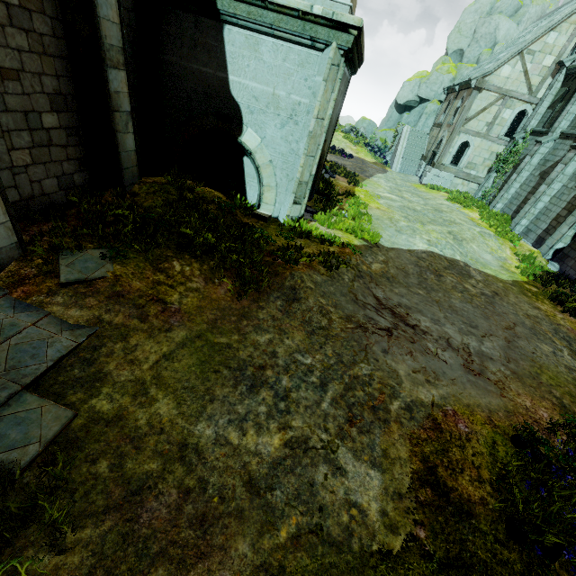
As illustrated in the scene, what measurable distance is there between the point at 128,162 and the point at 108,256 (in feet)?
9.42

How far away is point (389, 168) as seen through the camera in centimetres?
2823

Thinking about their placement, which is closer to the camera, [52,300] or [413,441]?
[413,441]

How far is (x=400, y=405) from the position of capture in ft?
15.5

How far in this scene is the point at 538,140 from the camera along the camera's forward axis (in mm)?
17984

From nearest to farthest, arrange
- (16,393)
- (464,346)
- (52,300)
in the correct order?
1. (16,393)
2. (52,300)
3. (464,346)

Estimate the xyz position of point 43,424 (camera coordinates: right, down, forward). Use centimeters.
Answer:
(-279, 156, 329)

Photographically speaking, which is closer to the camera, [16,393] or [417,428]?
[16,393]

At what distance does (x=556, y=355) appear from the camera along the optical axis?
24.5ft

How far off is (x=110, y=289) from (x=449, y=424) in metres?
6.05

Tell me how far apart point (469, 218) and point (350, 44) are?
1355 cm

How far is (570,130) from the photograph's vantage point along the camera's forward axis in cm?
1652

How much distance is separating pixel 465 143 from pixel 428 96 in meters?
9.05

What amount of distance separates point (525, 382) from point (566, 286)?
8574 mm

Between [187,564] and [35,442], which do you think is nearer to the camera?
[187,564]

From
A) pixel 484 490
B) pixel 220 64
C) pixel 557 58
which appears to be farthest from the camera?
pixel 557 58

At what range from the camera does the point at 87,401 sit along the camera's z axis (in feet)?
12.1

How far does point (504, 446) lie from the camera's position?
456 cm

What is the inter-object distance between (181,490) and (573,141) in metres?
23.9

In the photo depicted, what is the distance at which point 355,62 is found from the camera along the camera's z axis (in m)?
8.55

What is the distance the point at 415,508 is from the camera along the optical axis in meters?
3.49

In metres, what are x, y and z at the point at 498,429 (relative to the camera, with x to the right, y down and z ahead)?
(3.51, 2.37, 4.82)

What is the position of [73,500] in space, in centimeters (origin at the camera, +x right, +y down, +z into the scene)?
(-218, 216, 292)
